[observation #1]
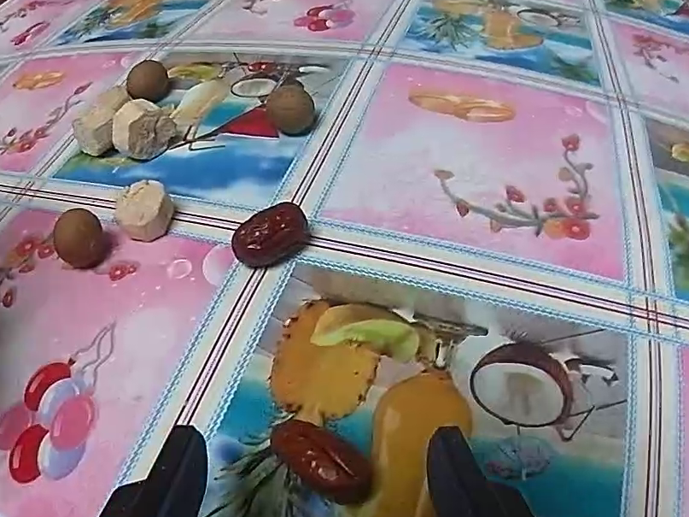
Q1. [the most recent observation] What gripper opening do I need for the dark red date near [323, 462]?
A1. 1.6cm

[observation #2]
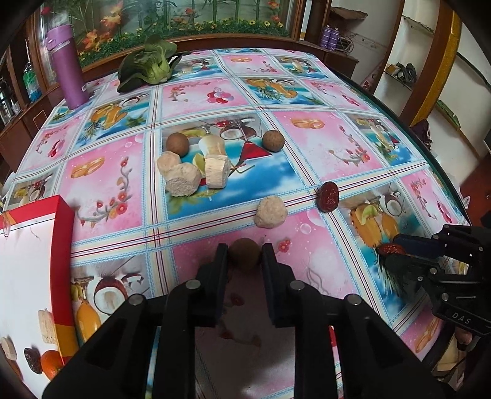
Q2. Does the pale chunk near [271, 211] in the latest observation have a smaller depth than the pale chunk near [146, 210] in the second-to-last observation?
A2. yes

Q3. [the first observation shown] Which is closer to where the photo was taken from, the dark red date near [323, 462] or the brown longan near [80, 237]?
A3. the dark red date

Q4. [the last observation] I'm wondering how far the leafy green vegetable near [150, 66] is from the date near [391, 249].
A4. 42.8cm

